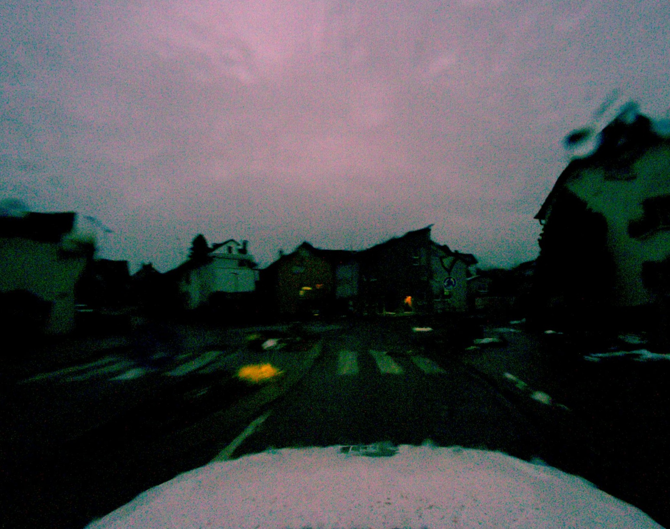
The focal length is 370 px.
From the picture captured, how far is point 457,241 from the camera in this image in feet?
50.3

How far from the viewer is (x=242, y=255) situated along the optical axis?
4829 centimetres

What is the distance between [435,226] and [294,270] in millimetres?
45251

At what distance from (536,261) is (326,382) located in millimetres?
15006

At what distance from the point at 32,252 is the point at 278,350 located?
16.8 m

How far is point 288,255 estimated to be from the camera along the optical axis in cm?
5959

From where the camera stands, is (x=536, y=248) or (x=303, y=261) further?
(x=303, y=261)

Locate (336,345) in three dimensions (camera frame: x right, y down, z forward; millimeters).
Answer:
(84, 2977, 13714)

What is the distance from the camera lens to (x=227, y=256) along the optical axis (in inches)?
1719

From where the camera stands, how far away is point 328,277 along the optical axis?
61.1m

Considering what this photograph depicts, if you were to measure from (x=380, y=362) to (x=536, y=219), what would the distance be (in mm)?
16269

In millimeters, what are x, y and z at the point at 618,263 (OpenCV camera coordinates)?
(13694, -62, 17164)

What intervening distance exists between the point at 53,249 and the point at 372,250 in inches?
1199

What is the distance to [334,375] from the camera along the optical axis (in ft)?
25.6

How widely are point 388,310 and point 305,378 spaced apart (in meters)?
37.3

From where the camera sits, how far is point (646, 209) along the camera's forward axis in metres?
16.3

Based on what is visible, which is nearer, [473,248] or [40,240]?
[473,248]

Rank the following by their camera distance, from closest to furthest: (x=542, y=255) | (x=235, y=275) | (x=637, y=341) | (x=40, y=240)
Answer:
(x=637, y=341), (x=542, y=255), (x=40, y=240), (x=235, y=275)

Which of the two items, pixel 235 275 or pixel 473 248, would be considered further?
pixel 235 275

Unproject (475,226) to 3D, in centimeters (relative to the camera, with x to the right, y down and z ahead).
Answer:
(574, -151, 1505)

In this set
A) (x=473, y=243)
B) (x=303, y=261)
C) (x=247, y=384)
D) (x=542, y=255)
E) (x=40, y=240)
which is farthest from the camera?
(x=303, y=261)

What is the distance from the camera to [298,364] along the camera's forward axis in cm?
945

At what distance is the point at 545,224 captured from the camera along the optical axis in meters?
17.7
